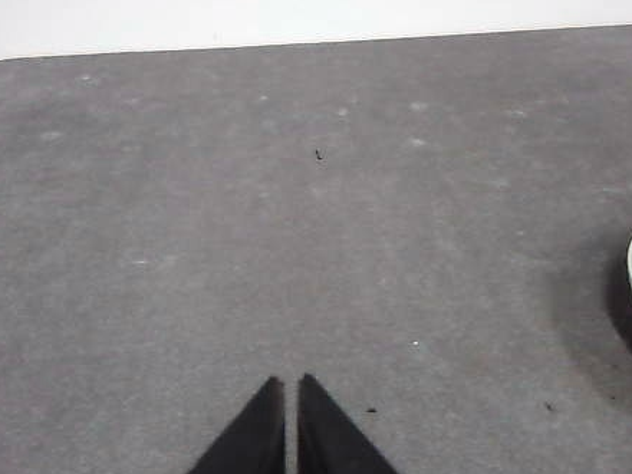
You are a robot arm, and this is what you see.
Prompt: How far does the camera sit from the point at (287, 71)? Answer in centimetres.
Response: 63

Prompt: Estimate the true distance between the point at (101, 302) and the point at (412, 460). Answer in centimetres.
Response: 18

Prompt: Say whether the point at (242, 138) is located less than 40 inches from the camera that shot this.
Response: yes

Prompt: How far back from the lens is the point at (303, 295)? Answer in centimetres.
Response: 34

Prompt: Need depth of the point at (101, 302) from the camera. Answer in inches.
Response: 13

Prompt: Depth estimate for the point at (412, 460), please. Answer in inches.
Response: 10

